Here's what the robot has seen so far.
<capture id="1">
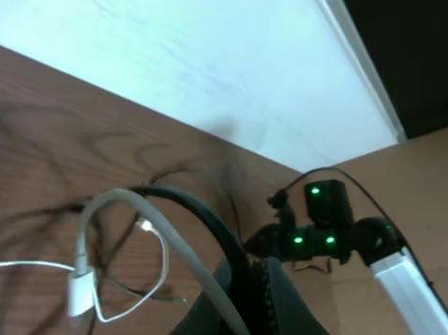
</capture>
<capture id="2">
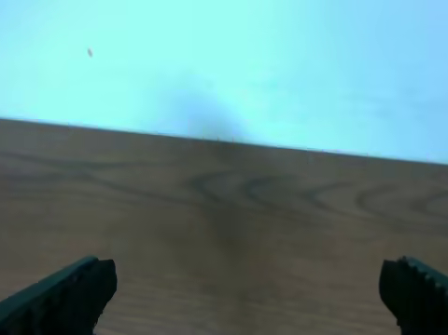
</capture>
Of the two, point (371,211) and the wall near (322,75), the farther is point (371,211).
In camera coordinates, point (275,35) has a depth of 40cm.
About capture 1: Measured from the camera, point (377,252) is 43cm away.
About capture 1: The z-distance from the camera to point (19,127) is 40cm.
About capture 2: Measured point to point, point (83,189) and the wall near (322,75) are 43cm apart.
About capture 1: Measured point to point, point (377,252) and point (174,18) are 43cm apart.
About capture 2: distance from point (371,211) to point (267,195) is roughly 19cm
